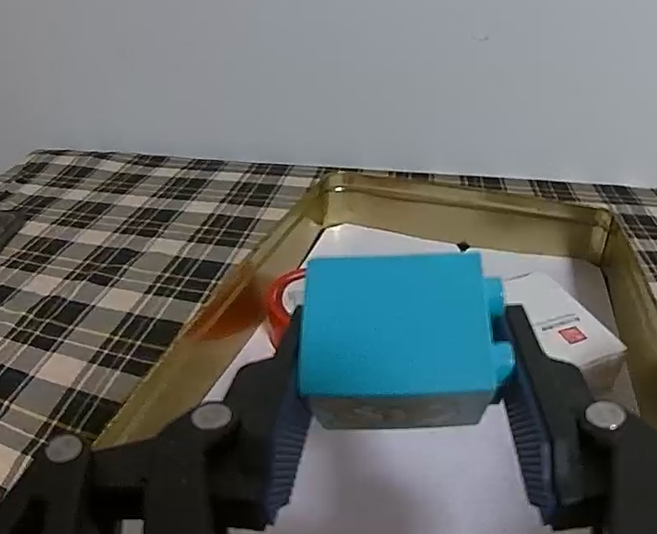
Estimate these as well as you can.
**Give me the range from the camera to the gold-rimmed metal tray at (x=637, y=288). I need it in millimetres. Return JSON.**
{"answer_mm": 239}

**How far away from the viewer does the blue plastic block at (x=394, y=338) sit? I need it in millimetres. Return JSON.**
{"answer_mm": 109}

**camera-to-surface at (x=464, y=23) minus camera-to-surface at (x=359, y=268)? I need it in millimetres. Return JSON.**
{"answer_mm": 299}

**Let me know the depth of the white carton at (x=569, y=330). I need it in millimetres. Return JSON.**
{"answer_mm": 224}

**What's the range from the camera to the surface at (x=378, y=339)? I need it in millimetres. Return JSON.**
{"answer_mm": 110}

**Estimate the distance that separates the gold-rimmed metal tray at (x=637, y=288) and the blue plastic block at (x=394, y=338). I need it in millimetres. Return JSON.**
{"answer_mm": 198}

